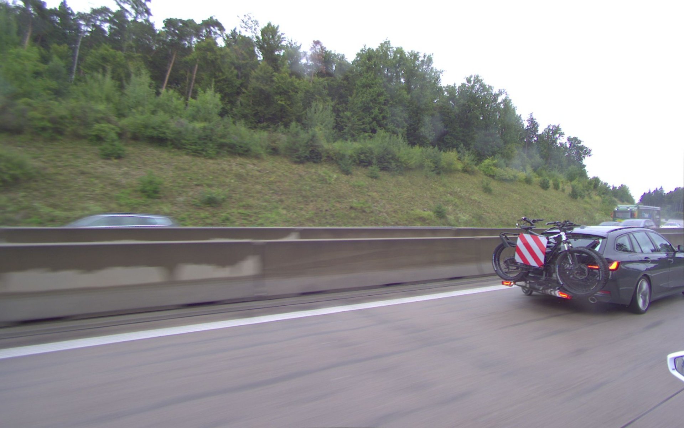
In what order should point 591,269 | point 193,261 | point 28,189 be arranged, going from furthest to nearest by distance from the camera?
point 28,189 → point 193,261 → point 591,269

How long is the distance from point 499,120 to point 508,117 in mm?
117

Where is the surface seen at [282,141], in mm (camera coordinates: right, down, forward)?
(-7137, -8307, 40368)

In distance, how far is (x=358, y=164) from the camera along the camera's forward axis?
45568mm

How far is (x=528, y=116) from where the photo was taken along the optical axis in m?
4.65

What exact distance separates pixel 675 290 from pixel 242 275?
922cm

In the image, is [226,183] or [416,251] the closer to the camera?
[416,251]

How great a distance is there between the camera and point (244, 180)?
33417 mm

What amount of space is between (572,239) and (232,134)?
38000mm

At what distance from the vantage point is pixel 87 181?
85.3ft

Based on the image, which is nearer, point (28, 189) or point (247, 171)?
point (28, 189)

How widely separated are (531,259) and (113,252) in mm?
5969

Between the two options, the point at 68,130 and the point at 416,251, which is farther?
the point at 68,130

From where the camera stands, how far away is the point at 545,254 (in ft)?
15.1

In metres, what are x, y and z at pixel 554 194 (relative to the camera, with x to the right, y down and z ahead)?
(2.72, -0.27, 4.55)

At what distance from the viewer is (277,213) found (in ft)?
102

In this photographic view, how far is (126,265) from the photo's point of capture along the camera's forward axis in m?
5.35

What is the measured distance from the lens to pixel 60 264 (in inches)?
195

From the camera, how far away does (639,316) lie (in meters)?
5.45

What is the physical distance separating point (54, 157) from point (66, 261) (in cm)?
2894

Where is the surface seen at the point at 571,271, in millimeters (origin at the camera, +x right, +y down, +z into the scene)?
(3009, 694, 4649)

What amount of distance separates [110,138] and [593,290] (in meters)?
34.3

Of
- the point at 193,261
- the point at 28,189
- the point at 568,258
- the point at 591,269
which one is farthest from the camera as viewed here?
the point at 28,189
